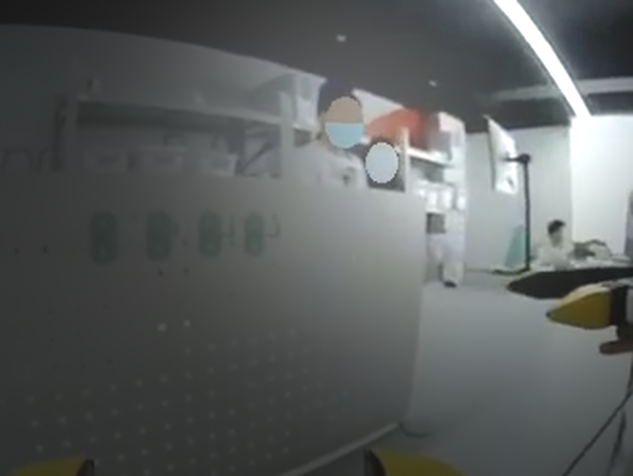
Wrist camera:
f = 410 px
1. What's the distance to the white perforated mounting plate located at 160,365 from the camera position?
Roughly 35 cm from the viewpoint.
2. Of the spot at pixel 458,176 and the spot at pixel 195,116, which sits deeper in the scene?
It would be the spot at pixel 458,176.
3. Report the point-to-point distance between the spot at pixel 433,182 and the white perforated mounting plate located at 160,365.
Best guess: 460 cm.
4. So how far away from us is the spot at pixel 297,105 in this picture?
The camera is 297 cm from the spot at pixel 297,105.
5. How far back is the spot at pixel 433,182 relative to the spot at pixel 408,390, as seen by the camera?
Estimated 398 cm.
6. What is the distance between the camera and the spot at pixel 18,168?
212 cm, roughly.
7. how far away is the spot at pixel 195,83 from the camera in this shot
The depth is 301 cm.
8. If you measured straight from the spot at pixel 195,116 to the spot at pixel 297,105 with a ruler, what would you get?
That's roughly 78 cm.
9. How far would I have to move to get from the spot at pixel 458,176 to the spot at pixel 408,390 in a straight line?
approx 474 cm
